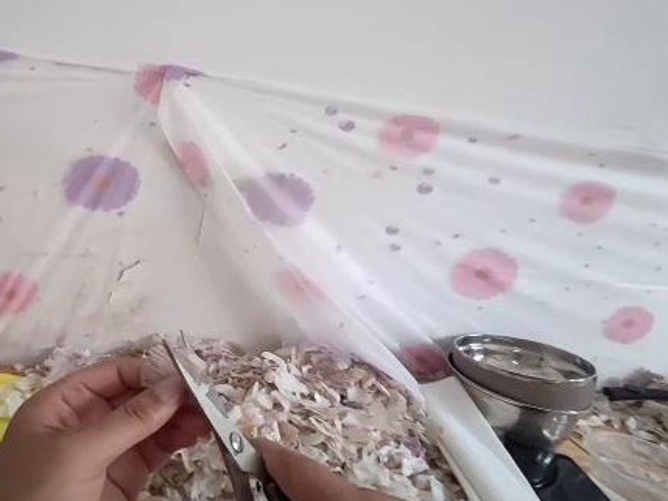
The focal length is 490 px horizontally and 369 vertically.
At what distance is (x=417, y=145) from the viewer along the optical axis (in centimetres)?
64.4

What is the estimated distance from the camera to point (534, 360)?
76.3 centimetres

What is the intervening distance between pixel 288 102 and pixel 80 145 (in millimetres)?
263

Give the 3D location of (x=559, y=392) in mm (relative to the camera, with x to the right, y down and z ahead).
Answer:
(243, 205, 690)

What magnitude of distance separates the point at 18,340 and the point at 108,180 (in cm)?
31.1

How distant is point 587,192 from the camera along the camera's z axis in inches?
29.75

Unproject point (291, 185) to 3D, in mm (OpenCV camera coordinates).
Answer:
(-53, -107, 610)

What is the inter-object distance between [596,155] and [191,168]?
0.53m

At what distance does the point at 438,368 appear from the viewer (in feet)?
2.57

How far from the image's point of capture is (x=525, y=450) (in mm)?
726

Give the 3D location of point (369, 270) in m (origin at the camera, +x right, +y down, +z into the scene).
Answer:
(0.041, 0.032, 0.705)

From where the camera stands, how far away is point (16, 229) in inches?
20.94

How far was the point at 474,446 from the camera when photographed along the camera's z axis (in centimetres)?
63.7

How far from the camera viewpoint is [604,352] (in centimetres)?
89.2

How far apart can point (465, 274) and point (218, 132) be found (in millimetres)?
431

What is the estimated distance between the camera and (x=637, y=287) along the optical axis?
85.8 centimetres

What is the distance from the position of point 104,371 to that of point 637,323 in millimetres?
852
